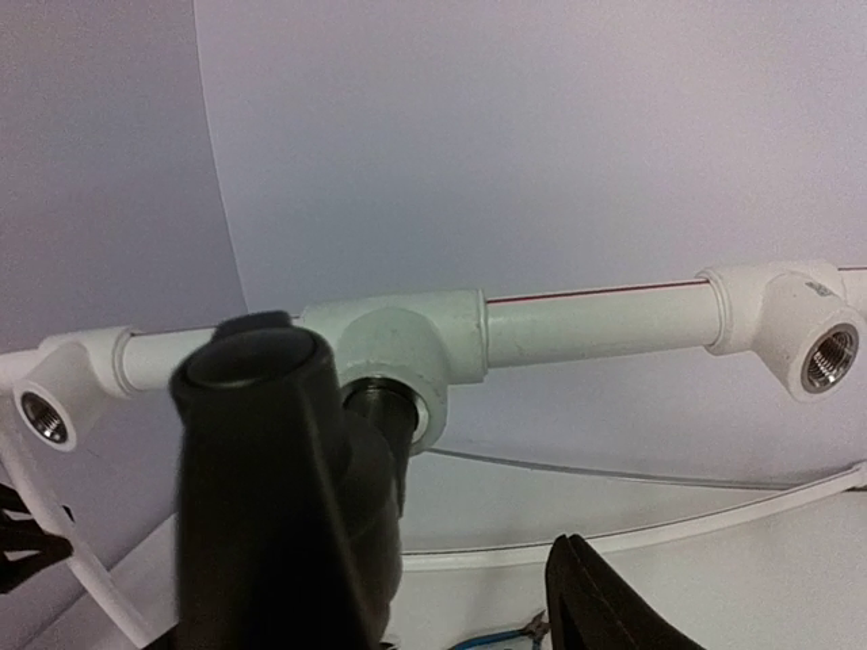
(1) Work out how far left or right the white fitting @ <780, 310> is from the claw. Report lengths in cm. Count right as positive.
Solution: 12
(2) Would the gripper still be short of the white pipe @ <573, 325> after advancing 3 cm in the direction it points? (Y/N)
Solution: Y
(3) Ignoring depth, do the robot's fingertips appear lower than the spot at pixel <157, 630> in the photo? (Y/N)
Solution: N
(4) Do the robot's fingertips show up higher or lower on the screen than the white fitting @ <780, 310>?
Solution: lower
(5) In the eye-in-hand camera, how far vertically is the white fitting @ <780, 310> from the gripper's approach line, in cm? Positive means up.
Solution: 4
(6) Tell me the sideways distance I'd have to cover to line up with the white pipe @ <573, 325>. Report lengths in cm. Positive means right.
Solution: 5
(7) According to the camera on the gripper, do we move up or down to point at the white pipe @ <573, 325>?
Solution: up
